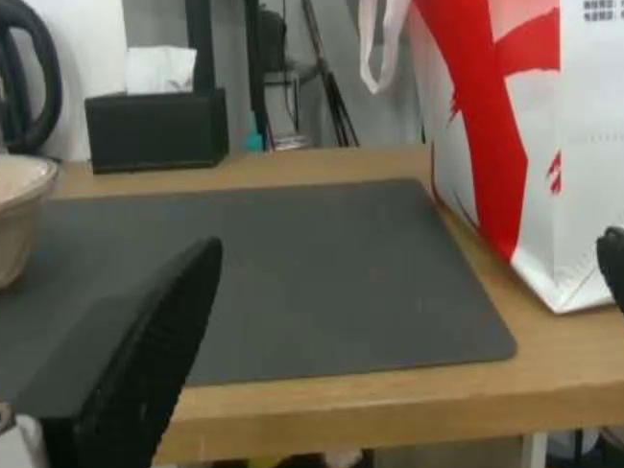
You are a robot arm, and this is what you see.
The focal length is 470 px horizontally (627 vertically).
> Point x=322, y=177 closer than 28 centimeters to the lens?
nope
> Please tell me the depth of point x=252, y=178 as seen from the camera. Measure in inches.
About 26.3 inches from the camera.
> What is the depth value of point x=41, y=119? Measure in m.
The depth is 0.806 meters.
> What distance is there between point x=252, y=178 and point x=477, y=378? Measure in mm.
Around 473 millimeters, point to point.
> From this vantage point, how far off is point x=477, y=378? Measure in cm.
Maybe 24.0 centimeters.
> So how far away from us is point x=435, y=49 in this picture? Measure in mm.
335 millimeters, roughly.
